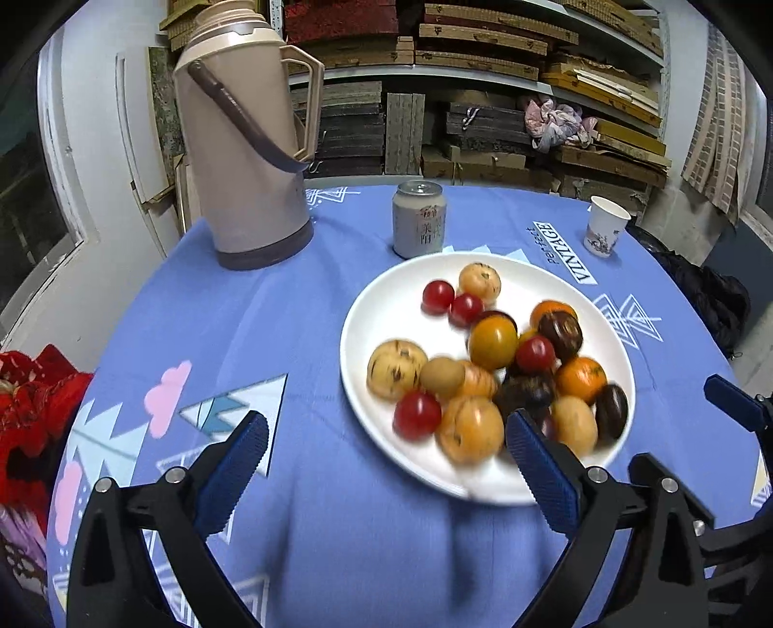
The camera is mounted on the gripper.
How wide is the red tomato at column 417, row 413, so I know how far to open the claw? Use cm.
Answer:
3.0
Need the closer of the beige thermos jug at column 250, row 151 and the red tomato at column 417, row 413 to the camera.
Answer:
red tomato
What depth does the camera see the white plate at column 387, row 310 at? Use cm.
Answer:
27.4
